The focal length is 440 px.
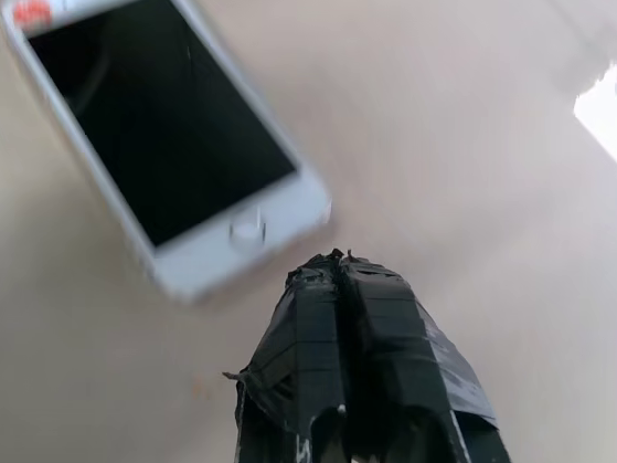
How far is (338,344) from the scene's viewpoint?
2.51 inches

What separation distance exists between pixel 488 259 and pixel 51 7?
16.8cm

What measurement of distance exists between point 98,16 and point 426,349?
149 millimetres

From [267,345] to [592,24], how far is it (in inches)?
8.52

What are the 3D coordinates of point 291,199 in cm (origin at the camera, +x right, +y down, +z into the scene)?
(-0.5, -1.0, 13.8)

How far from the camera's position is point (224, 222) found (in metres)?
0.13

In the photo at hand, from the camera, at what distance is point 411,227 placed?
144 mm

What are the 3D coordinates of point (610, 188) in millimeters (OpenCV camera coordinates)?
(116, -17, 171)

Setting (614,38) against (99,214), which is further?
(614,38)

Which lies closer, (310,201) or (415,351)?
(415,351)

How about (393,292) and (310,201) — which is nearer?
(393,292)

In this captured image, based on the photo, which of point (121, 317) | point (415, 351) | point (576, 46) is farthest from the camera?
point (576, 46)

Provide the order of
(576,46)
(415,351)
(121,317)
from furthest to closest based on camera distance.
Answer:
(576,46)
(121,317)
(415,351)

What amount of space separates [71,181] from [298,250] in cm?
7.2

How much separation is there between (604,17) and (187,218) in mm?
208

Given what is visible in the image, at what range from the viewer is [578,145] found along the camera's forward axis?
17.5 cm

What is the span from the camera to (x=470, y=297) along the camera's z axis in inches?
5.53

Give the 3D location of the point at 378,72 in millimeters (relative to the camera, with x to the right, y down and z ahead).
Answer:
(25, -58, 162)

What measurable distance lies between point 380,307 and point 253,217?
0.07 metres

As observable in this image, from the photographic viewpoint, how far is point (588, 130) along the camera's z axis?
17.8cm

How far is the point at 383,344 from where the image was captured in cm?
6.3

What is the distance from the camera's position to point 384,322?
66 millimetres

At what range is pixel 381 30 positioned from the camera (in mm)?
170
